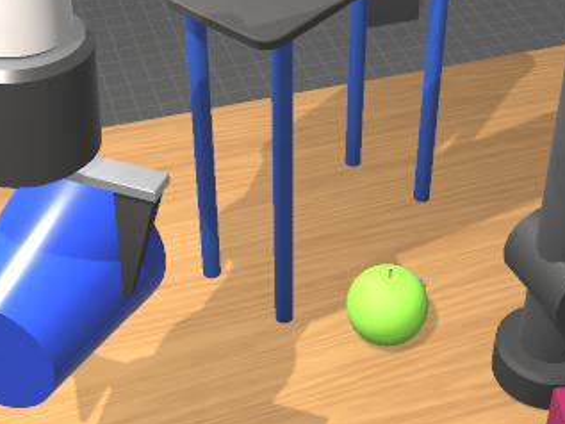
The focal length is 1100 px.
[request] Which of the spot at pixel [250, 129] and the spot at pixel [31, 260] is the camera farther from?
[reply] the spot at pixel [250, 129]
[request] Quick one: depth of the cup located at [40, 294]?
[reply] 52.1 cm
[request] What's the distance to the spot at pixel [380, 63] from the camera position?
[reply] 237.5 cm
[request] What's the distance to the spot at pixel [173, 209] from the camera position?
[reply] 96.1 cm
[request] What's the length of the vector from the spot at pixel [321, 341] to the cup located at [40, 294]?
[reply] 35.9 cm
[request] Estimate the distance from the camera to the spot at pixel [539, 383].
[reply] 77.2 cm
